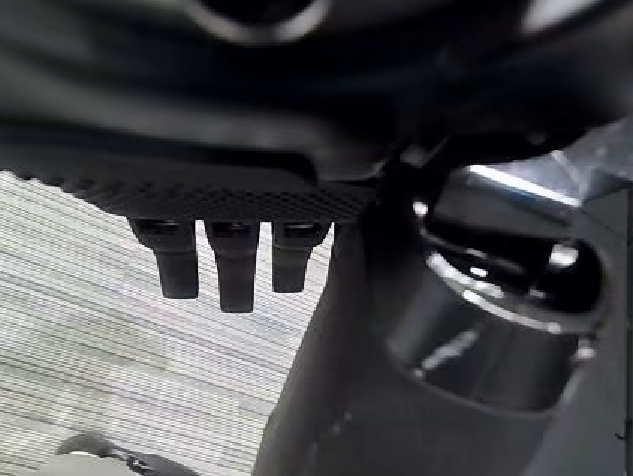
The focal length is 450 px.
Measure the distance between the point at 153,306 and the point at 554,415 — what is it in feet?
1.898

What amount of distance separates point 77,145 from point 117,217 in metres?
0.585

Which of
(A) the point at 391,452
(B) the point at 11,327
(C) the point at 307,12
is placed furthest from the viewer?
(B) the point at 11,327

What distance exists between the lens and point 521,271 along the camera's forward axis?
0.074 m

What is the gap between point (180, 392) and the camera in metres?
0.571

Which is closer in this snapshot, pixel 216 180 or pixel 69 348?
pixel 216 180

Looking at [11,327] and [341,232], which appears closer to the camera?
[341,232]

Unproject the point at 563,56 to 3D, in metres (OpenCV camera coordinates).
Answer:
(0.027, -0.020, 0.057)

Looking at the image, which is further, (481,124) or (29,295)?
(29,295)

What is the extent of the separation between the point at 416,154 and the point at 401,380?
35mm

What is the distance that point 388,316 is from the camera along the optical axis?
7.2cm

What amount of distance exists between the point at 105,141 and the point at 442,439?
0.068m

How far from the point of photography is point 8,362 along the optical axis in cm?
48.8

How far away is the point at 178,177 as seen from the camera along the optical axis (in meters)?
0.070

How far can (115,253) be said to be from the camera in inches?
23.02

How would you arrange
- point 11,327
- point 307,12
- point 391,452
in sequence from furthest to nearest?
point 11,327
point 391,452
point 307,12

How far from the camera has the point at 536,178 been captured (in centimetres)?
6.9

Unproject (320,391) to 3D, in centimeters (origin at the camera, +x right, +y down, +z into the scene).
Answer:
(0.1, 2.9, 8.3)

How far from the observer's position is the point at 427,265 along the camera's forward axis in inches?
2.69

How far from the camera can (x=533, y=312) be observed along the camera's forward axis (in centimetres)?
6.9

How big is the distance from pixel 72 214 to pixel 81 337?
15.9 centimetres

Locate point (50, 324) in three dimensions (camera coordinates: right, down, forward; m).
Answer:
(-0.324, 0.103, 0.522)
